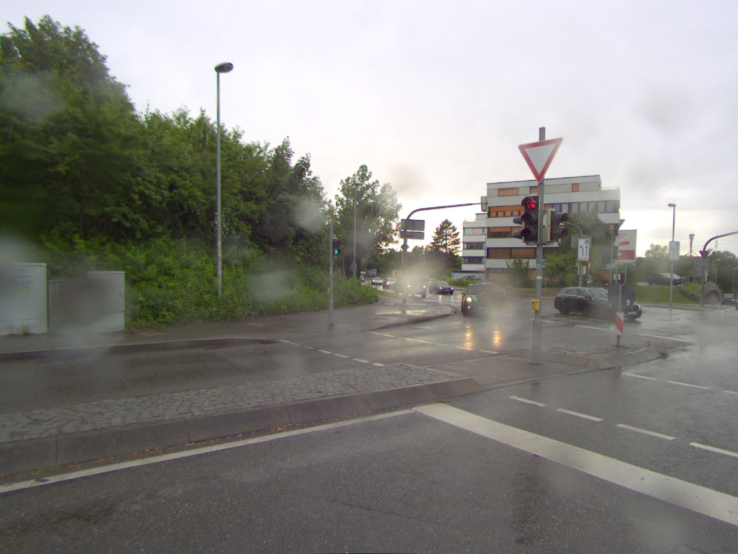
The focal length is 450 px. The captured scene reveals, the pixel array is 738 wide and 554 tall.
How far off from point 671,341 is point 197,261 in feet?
49.4

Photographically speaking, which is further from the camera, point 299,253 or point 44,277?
point 299,253

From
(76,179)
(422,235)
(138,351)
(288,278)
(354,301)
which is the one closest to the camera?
(138,351)

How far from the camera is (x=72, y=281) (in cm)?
1078

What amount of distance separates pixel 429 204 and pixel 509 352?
69.3 ft

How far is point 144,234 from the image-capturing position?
16864 millimetres

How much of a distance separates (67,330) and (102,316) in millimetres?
807

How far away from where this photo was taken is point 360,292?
24.5m

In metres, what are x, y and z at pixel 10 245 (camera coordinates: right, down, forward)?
(-9.67, -0.82, 12.24)

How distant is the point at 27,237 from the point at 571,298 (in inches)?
581

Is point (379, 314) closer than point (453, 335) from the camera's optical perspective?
No

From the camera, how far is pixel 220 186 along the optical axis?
732 inches

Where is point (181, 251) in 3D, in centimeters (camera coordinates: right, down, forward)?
(-677, -89, 1641)

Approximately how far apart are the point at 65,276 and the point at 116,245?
403cm

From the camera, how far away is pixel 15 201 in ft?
42.2

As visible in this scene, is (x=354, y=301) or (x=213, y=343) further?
(x=354, y=301)

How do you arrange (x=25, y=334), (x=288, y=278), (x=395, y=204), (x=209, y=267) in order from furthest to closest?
1. (x=395, y=204)
2. (x=288, y=278)
3. (x=209, y=267)
4. (x=25, y=334)

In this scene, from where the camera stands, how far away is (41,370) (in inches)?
408

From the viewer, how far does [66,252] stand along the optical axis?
13234 mm

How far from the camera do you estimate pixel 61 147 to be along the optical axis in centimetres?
1288

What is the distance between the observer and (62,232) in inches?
529

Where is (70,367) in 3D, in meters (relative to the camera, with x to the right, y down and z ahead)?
(-7.02, 2.04, 10.67)

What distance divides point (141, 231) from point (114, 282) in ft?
18.0
